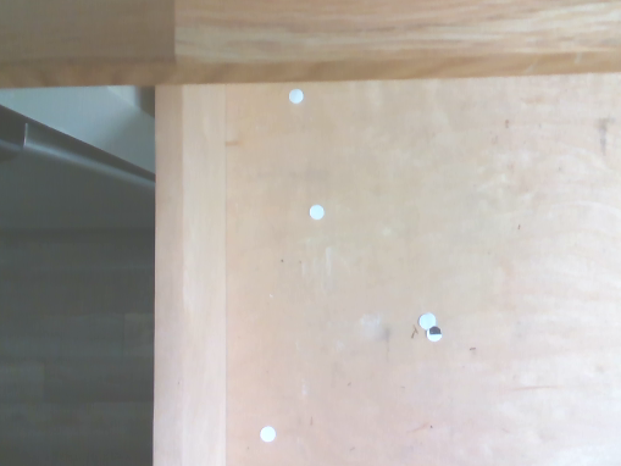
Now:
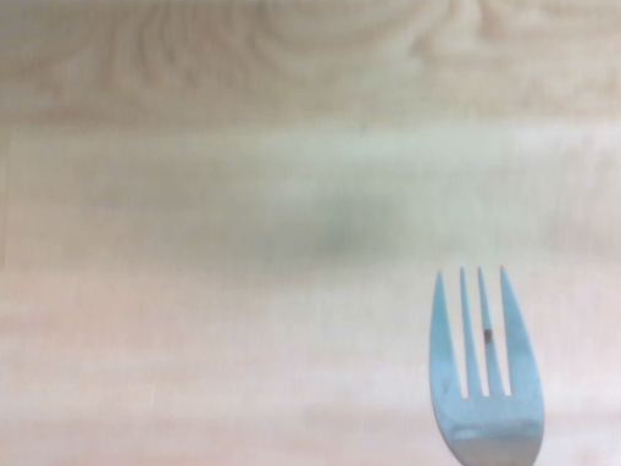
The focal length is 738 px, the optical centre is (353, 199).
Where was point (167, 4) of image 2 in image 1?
out of view
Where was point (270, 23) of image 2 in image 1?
out of view
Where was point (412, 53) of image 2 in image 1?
out of view
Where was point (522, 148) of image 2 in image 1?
out of view
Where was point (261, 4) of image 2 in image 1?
out of view
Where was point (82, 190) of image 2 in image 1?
out of view
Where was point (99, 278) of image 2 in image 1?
out of view
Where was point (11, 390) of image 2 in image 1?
out of view
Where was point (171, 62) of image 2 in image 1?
out of view
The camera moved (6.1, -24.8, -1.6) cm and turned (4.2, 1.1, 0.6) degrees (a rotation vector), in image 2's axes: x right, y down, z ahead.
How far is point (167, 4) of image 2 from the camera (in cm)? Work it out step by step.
In image 1: out of view, so can't triangulate
Depth ≈ 28.1 cm
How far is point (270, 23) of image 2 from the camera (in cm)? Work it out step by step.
In image 1: out of view, so can't triangulate
Depth ≈ 27.9 cm
